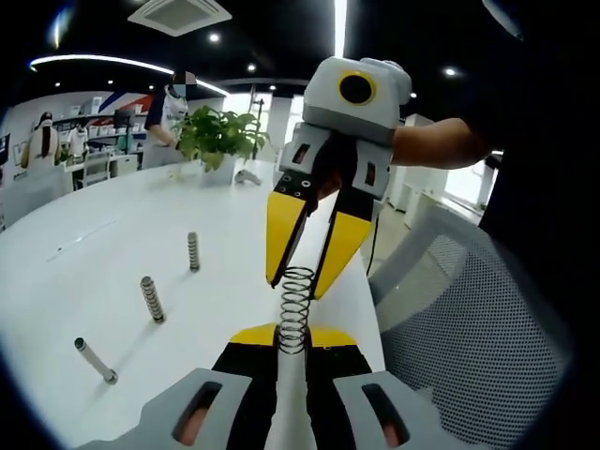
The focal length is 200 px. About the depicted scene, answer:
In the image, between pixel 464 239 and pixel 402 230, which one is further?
pixel 402 230

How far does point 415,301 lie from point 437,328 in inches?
2.49

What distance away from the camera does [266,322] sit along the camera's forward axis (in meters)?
0.201

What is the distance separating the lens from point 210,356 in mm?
145

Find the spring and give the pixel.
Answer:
[295,299]

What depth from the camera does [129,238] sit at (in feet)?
0.925

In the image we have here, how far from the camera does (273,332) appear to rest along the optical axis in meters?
0.093

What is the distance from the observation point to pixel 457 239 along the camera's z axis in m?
0.204

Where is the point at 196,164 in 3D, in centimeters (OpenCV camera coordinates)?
(-71.1, -47.9, 121.7)

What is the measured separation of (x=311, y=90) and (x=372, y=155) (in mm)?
70

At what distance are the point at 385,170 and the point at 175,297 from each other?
0.844 feet

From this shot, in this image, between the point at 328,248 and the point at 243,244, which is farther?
the point at 243,244

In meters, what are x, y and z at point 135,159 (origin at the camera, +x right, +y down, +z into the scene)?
(-2.429, -1.090, 2.095)

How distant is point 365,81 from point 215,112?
778 millimetres

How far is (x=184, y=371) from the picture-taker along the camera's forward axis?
0.399ft

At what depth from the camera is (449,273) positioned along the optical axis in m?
0.202

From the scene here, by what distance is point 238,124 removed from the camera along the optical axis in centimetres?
66.7

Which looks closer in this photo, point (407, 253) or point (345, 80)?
point (345, 80)
